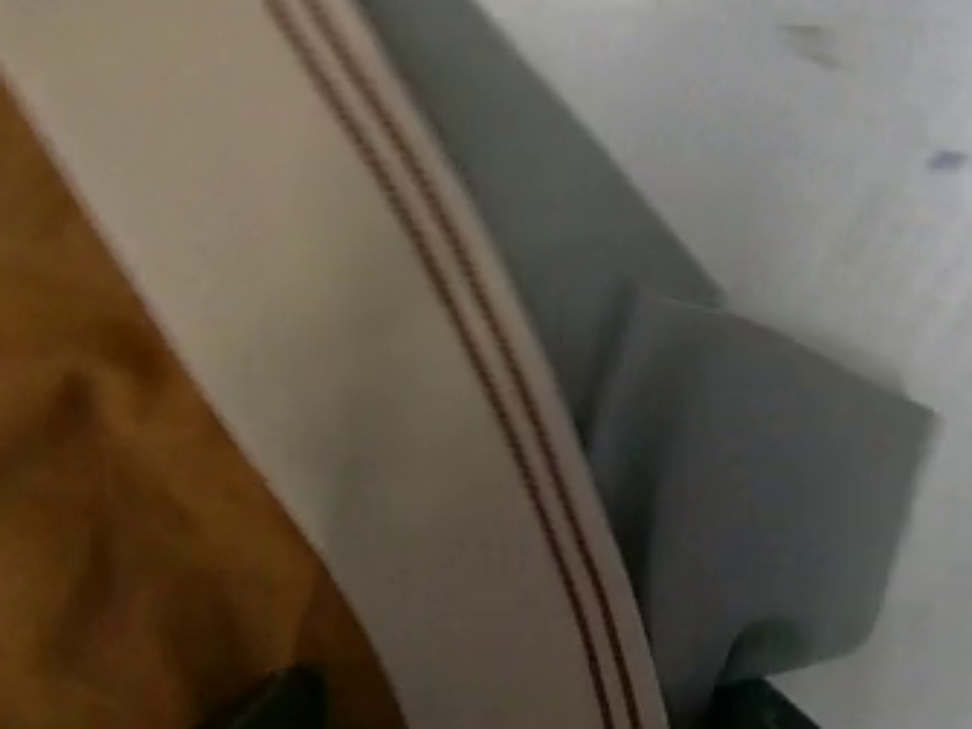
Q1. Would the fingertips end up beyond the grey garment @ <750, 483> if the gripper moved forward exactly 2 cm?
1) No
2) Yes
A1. 2) Yes

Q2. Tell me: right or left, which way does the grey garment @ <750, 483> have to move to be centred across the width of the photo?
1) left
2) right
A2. 1) left

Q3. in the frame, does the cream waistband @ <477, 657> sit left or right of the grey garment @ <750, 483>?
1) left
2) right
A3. 1) left

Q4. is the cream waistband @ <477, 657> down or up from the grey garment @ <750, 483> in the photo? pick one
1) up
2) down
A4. 2) down

